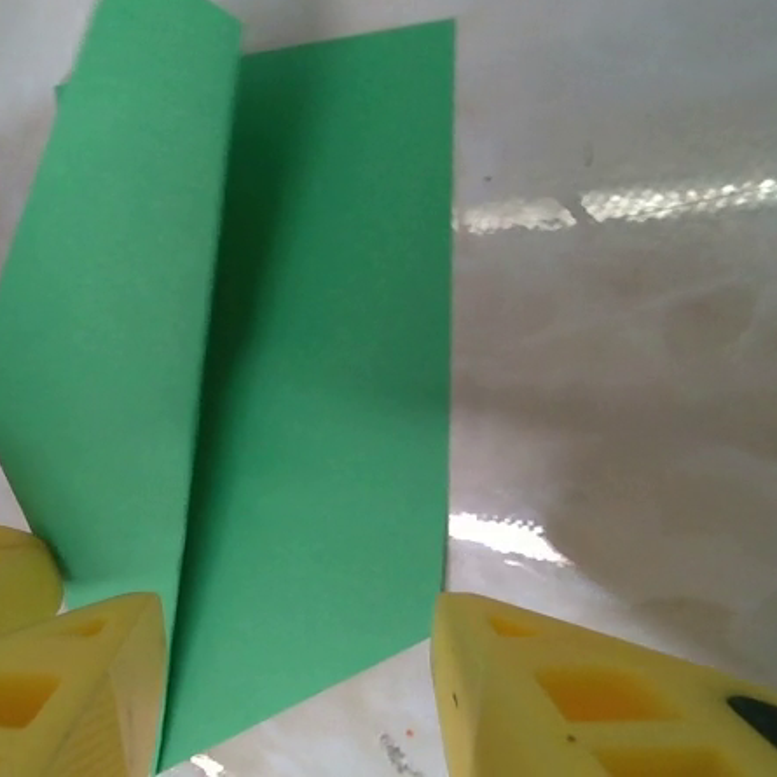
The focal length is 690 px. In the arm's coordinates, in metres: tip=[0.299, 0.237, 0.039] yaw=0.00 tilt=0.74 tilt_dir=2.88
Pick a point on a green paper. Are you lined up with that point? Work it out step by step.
Green paper: at (316, 531)
Where the gripper would land if it went straight down: (417, 538)
Error right in the image ≈ -0.020 m
Error up in the image ≈ -0.005 m
Image right, in the arm's axes = (cos(yaw), sin(yaw)) = (cos(0.00), sin(0.00)) = (1.000, 0.000)
Image up, in the arm's axes = (-sin(yaw), cos(yaw)) = (0.000, 1.000)
Move = error right × image right + error up × image up = -0.020 × (1.000, 0.000) + (-0.005) × (0.000, 1.000) = (-0.020, -0.005) m
New position = tip + move = (0.299, 0.237) + (-0.020, -0.005) = (0.279, 0.232) m
Length of the move = √((-0.020)² + (-0.005)²) = 0.021 m
Lined up (within 0.02 m)? 0.021 ≥ 0.02, so no
